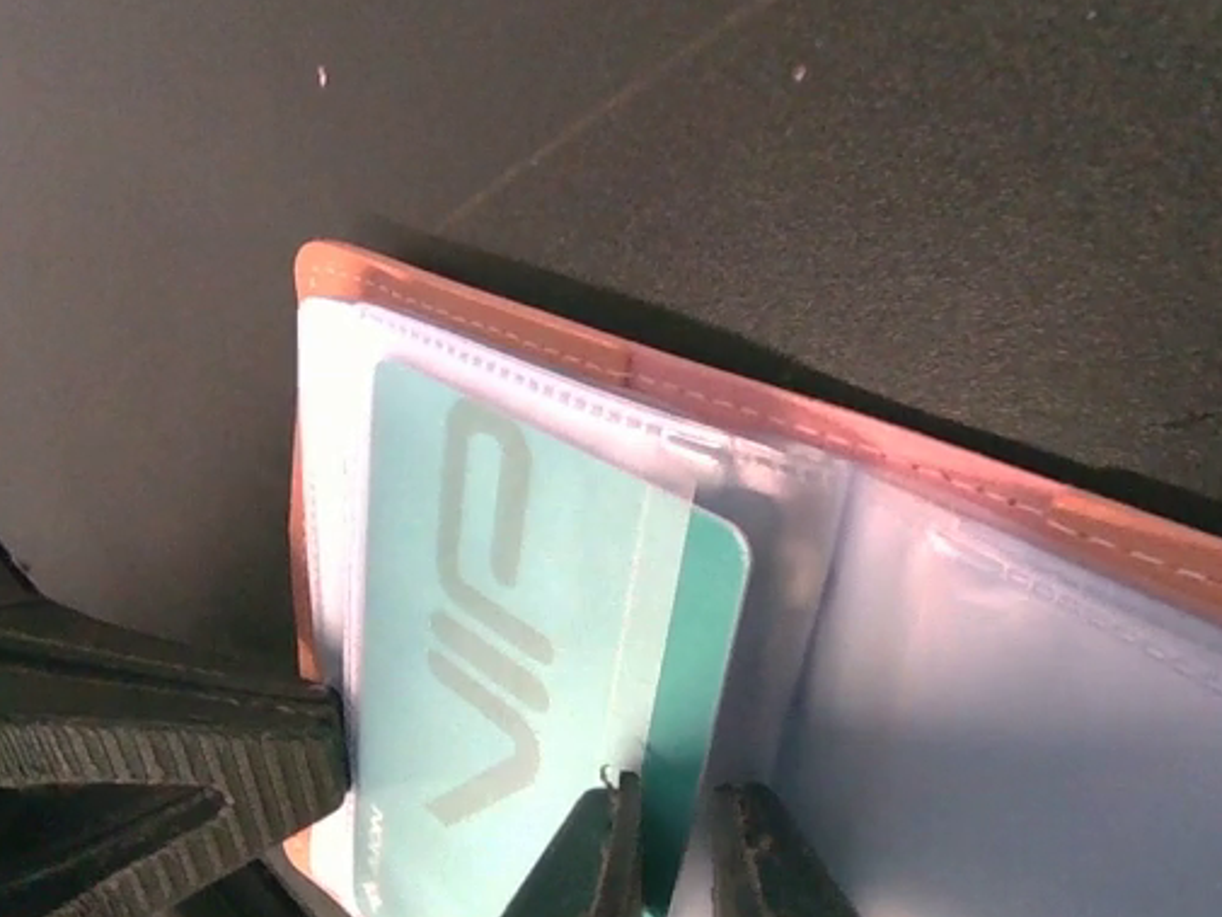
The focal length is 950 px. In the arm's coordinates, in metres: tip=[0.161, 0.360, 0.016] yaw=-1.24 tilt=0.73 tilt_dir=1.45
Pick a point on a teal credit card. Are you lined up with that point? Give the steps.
Teal credit card: pixel (550, 598)
Where the gripper would land if lowered vertically: (678, 835)
Error right in the image ≈ -0.013 m
Error up in the image ≈ 0.024 m
Image right, in the arm's axes = (cos(yaw), sin(yaw)) = (cos(-1.24), sin(-1.24)) = (0.325, -0.946)
Image up, in the arm's axes = (-sin(yaw), cos(yaw)) = (0.946, 0.325)
Move = error right × image right + error up × image up = -0.013 × (0.325, -0.946) + 0.024 × (0.946, 0.325) = (0.018, 0.020) m
Goal = tip + move = (0.161, 0.360) + (0.018, 0.020) = (0.179, 0.380) m
Distance to move = √(0.018² + 0.020²) = 0.027 m
Lined up (within 0.02 m)? 0.027 ≥ 0.02, so no
